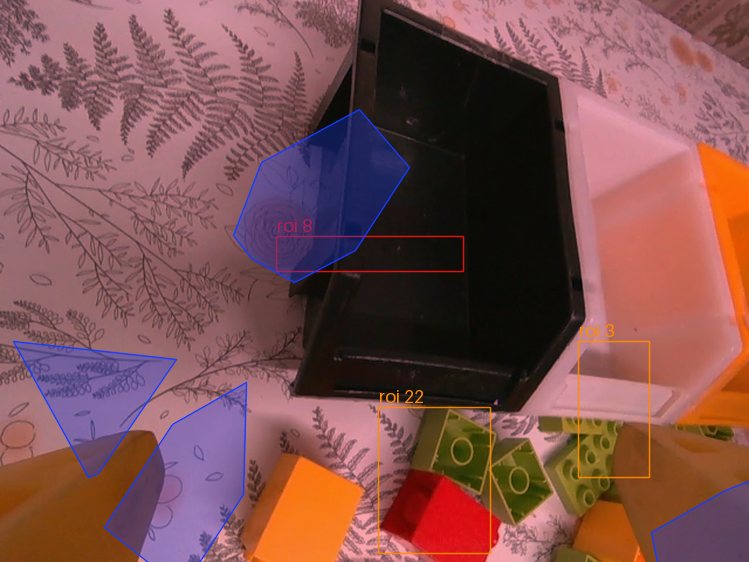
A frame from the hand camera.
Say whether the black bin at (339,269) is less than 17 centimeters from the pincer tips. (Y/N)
Y.
